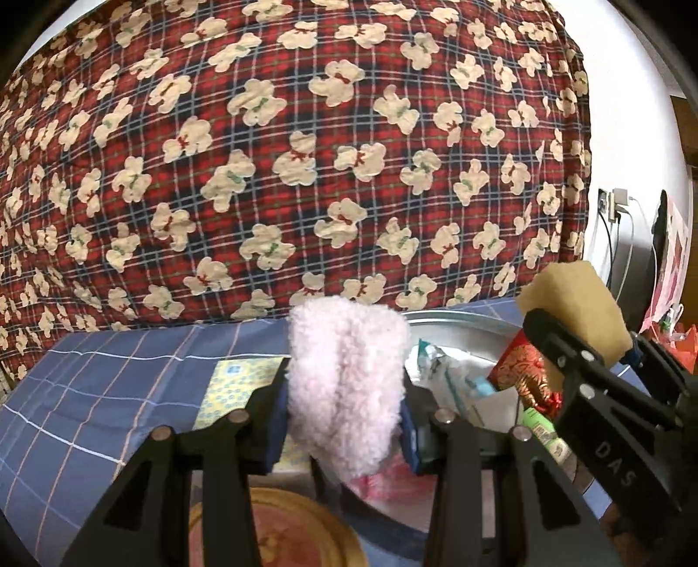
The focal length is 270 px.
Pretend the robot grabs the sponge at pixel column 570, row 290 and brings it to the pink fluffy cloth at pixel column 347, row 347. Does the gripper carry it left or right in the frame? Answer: Left.
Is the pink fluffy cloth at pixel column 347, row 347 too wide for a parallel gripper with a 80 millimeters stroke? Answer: No.
